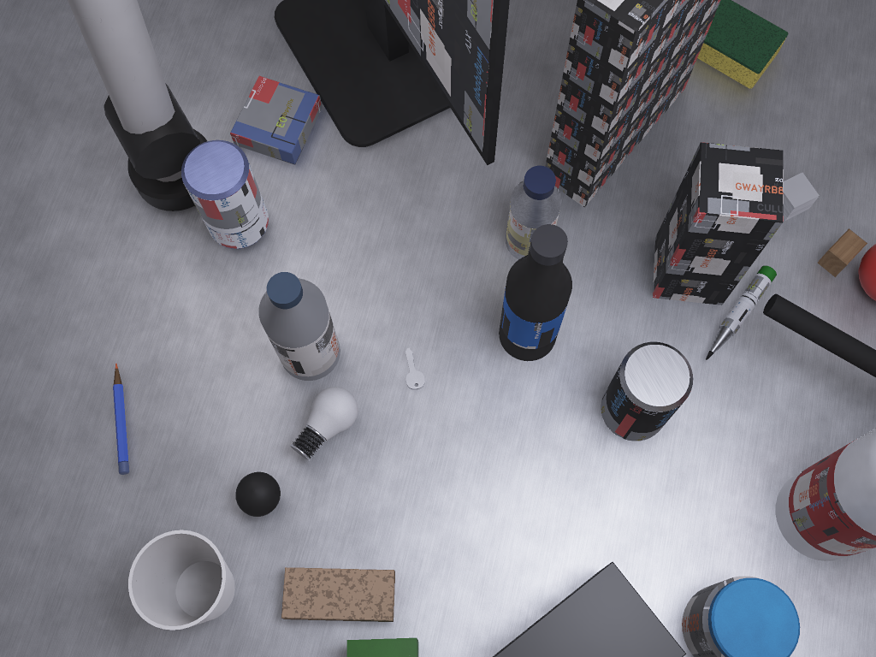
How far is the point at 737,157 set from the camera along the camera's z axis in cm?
87.0

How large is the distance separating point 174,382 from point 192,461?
3.37 inches

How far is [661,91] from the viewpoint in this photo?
1.03 meters

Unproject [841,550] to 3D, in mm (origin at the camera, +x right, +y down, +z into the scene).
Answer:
(361, 199, 886)

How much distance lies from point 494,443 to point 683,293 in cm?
25.0

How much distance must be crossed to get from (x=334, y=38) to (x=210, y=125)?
17.6cm

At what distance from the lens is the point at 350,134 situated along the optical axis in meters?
1.10

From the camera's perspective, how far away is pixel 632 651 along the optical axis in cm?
84.5

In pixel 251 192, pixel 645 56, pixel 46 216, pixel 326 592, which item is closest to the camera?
pixel 645 56

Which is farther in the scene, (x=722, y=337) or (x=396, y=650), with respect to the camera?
(x=722, y=337)

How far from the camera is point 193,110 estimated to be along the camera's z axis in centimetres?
112.3

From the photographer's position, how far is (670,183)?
3.568ft

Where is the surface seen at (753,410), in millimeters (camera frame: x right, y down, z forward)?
(319, 83, 1001)

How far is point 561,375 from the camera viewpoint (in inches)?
39.94

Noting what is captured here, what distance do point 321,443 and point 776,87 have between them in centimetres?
65.2

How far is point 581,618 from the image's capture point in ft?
2.80

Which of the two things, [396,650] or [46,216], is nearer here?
[396,650]
